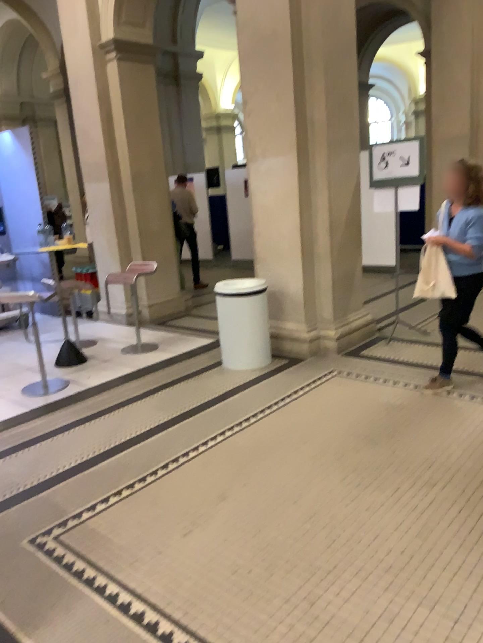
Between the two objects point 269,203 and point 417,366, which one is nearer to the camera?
point 417,366

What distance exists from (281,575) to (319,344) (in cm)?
292

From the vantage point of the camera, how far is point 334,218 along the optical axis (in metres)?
4.73

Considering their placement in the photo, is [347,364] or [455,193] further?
[347,364]

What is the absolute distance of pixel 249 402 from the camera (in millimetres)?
3910

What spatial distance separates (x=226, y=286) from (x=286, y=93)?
5.47 feet

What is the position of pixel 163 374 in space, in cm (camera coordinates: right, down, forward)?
(-69, 48, 468)

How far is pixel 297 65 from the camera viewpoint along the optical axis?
435cm

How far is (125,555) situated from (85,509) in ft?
1.54

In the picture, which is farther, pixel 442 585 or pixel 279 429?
pixel 279 429

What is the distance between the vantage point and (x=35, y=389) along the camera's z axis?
4406 mm

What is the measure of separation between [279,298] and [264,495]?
2507 millimetres

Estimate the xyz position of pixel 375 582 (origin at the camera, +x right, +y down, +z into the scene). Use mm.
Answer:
(507, 1010, 2059)

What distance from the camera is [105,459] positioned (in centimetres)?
321

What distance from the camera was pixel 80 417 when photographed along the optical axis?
3871mm

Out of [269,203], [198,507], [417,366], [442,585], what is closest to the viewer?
[442,585]

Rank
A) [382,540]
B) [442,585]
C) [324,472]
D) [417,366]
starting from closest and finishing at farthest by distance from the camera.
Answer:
[442,585], [382,540], [324,472], [417,366]

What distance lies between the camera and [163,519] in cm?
256

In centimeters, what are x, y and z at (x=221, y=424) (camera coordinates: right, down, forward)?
(-14, 70, 357)

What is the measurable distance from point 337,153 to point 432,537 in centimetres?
334

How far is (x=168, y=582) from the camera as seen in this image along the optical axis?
214 centimetres

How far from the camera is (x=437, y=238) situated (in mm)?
3531

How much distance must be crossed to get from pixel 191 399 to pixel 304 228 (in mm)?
1774
